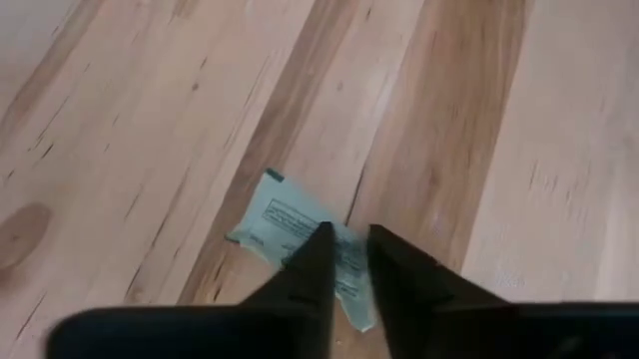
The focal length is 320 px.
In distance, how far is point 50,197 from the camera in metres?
0.120

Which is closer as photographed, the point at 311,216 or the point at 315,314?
the point at 315,314

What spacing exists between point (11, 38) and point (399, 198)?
0.573 ft

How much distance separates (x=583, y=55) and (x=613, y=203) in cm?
6.1

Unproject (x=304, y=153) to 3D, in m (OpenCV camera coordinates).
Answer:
(-0.008, -0.011, 0.123)

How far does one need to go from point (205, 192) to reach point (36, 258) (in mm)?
64

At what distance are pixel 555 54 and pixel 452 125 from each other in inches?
2.16

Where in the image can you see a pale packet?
[299, 234]

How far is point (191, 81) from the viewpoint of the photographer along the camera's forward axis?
0.131 m

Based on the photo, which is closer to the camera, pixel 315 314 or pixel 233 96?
pixel 315 314

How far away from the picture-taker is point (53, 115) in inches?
5.04

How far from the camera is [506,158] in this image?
121mm

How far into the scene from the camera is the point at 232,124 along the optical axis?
4.97 inches

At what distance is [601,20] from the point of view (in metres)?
0.135

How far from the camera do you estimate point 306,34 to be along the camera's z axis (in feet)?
0.444

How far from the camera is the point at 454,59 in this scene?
13.1 cm

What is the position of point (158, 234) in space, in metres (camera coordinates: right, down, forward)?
(-0.060, 0.019, 0.116)

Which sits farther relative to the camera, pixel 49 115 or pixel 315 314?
pixel 49 115
